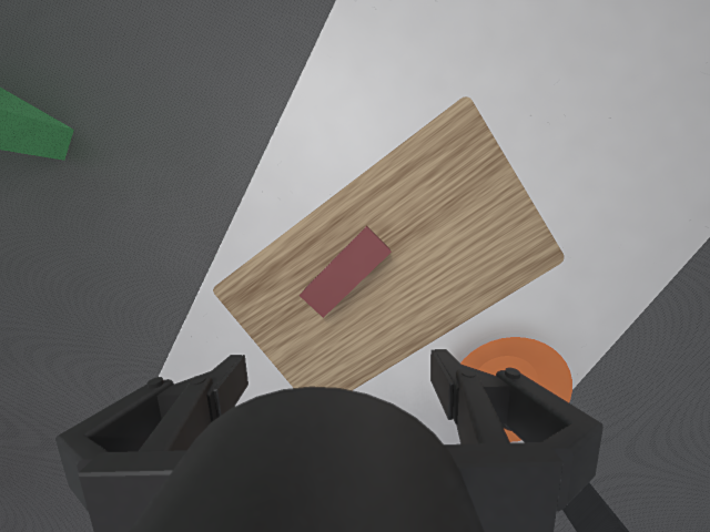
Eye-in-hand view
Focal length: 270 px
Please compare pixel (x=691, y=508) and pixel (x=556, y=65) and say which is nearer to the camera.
Pixel (x=556, y=65).
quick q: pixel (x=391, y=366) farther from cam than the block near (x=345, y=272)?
Yes.
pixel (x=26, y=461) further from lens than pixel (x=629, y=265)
Yes.
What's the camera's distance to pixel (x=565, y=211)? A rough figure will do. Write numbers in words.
Three hundred forty millimetres.
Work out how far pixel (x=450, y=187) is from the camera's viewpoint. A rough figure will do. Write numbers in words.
Three hundred forty millimetres.
